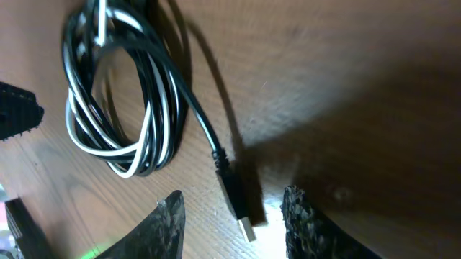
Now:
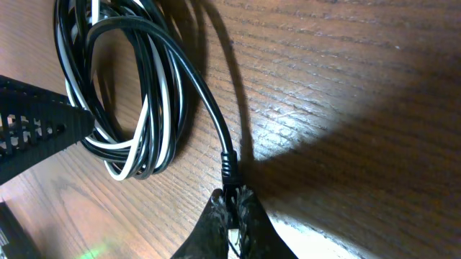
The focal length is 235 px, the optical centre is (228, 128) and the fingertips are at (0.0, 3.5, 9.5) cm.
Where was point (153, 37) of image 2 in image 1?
[153, 56]
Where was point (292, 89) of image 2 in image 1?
[265, 102]
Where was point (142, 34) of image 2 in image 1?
[144, 54]
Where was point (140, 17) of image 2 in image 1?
[142, 40]
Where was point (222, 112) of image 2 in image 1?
[210, 121]
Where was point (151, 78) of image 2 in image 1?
[152, 91]
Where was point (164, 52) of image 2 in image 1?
[163, 70]
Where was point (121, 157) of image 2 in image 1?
[127, 158]
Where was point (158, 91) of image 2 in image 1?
[159, 102]
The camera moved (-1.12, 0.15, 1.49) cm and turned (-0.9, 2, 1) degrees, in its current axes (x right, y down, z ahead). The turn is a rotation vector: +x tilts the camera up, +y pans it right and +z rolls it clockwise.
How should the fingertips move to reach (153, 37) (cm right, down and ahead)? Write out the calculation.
Match in image 1: (153, 56)
Lens distortion: small
With the camera's turn undone = (153, 56) rotated by (0.9, -2, -1) degrees = (142, 52)
Shift in y = 52 - 37 = 15 px
Pixels from centre = 52 - 128 = -76 px
Depth = (focal length * move down - pixels from centre * move ahead) / shift = (235 * 0.15 - (-76) * 1.49) / 15 = (35.25 - (-113.24)) / 15 = 148.49 / 15 = 9.9 cm
Right of the camera = (x - centre x) * depth / focal length = (153 - 228) * 9.9 / 235 = -3.2 cm
Down from the camera = (y - centre y) * depth / focal length = (37 - 128) * 9.9 / 235 = -3.8 cm
Offset = (right, down, depth) - fingertips = (-3.2, -3.8, 9.9) - (0.0, 3.5, 9.5) = (-3.2, -7.3, 0.4) cm
Would the fingertips close on that exact spot? no
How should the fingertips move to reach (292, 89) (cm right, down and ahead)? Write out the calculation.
Match in image 1: (265, 102)
Lens distortion: small
With the camera's turn undone = (265, 102) rotated by (0.9, -2, -1) degrees = (256, 98)
Shift in x = 256 - 292 = -36 px
Pixels from centre = 256 - 228 = 28 px
Depth = (focal length * move right - pixels from centre * move ahead) / shift = (235 * (-1.12) - 28 * 1.49) / (-36) = (-263.2 - 41.72) / (-36) = -304.92 / (-36) = 8.5 cm
Right of the camera = (x - centre x) * depth / focal length = (292 - 228) * 8.5 / 235 = 2.3 cm
Down from the camera = (y - centre y) * depth / focal length = (89 - 128) * 8.5 / 235 = -1.4 cm
Offset = (right, down, depth) - fingertips = (2.3, -1.4, 8.5) - (0.0, 3.5, 9.5) = (2.3, -4.9, -1.0) cm
Would the fingertips close on that exact spot? no
